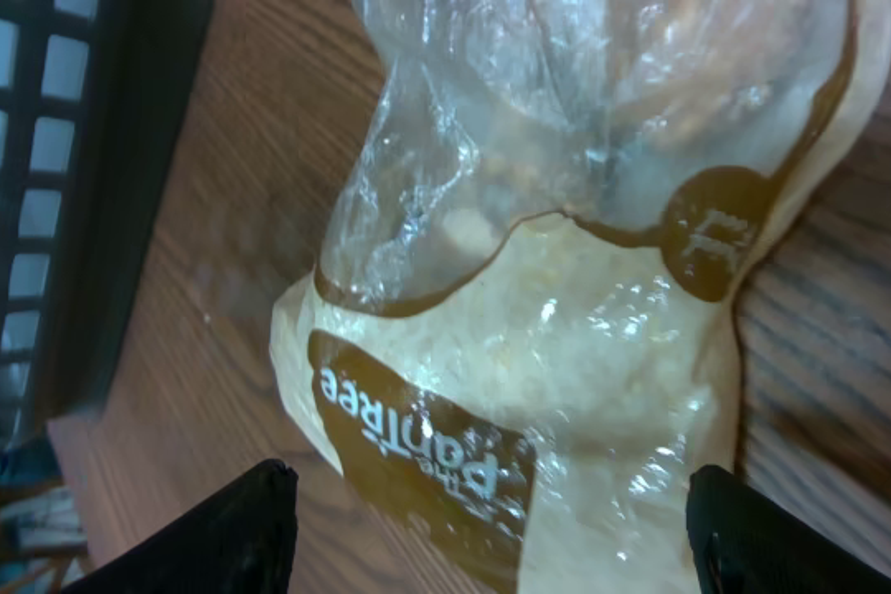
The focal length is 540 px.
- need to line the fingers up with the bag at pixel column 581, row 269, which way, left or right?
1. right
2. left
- 1.
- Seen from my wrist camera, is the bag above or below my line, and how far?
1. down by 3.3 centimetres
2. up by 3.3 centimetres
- 2.
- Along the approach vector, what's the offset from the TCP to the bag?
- 2.3 centimetres
